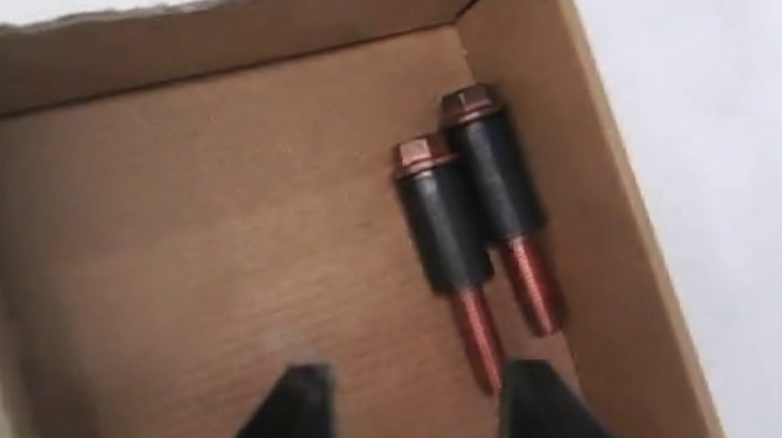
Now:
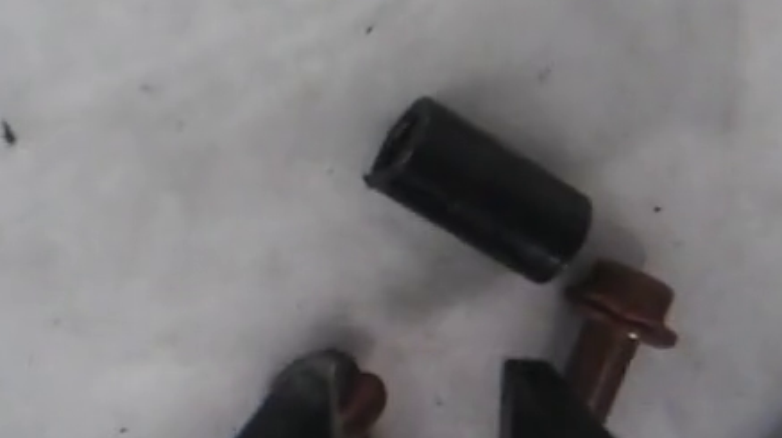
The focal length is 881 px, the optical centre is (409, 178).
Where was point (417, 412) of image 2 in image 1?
out of view
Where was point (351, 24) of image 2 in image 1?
out of view
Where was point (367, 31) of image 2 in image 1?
out of view
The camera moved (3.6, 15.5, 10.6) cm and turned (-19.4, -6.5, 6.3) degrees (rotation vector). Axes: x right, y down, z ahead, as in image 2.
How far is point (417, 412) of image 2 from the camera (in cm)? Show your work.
Match in image 1: out of view, so can't triangulate
Depth ≈ 17.3 cm
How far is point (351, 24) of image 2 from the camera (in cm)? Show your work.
Match in image 1: out of view, so can't triangulate
Depth ≈ 16.4 cm
